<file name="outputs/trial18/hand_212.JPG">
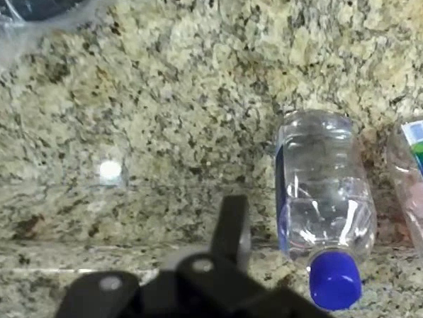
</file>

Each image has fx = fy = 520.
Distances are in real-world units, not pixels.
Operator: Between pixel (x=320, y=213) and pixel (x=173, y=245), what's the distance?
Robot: 4.9 inches
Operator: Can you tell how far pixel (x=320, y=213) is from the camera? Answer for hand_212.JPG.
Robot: 12.7 inches
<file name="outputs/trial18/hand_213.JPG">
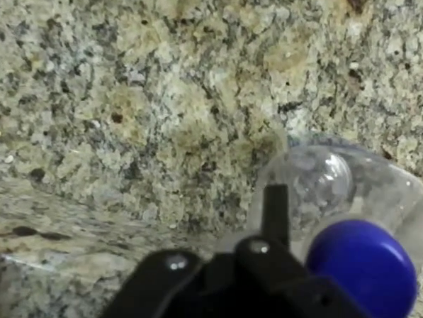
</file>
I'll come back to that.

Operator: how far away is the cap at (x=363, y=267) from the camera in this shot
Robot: 5.2 inches
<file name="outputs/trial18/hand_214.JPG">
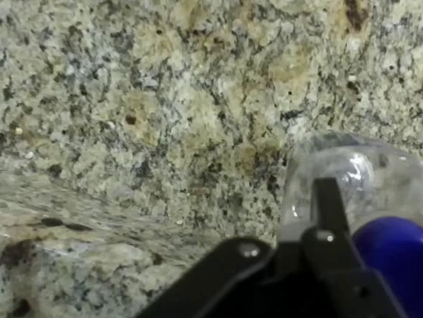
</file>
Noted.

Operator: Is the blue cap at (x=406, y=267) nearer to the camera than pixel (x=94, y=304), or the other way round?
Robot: The blue cap at (x=406, y=267)
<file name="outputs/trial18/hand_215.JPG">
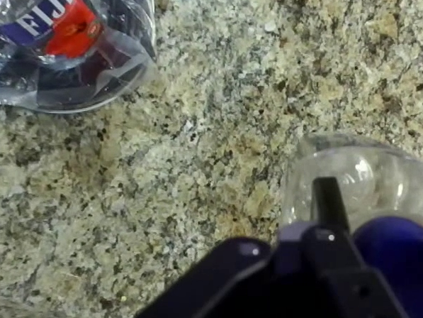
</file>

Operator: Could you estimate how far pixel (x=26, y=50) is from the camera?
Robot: 16.1 inches
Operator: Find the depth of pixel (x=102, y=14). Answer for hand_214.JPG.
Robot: 13.3 inches
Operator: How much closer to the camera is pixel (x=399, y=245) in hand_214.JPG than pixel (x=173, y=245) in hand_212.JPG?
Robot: 10.4 inches
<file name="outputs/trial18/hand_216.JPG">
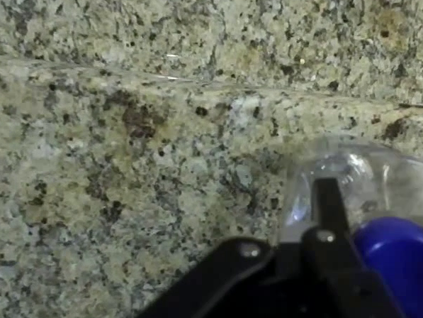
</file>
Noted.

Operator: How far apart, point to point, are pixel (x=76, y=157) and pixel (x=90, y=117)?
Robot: 1.1 inches
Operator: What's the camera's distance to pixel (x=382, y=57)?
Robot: 15.9 inches
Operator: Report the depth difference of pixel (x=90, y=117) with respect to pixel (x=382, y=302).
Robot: 9.9 inches
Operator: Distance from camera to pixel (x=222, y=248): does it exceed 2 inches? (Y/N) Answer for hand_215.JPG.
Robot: Y
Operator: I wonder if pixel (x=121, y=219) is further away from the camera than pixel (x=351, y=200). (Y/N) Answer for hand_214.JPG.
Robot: Y
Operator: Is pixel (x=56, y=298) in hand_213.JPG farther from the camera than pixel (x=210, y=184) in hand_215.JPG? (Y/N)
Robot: N
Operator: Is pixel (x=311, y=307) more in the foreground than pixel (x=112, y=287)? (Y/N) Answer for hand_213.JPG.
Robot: Y
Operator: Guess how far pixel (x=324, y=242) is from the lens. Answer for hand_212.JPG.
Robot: 12.5 inches
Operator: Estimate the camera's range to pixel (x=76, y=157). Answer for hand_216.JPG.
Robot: 13.8 inches
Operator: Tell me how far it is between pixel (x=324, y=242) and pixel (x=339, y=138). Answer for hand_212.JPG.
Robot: 3.6 inches
